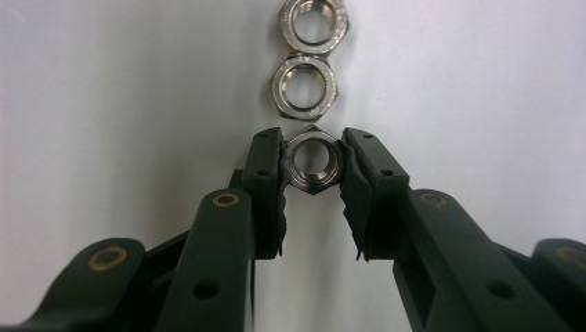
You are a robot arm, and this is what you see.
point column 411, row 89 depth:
4.4 inches
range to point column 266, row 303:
5.0 inches
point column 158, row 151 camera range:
4.5 inches
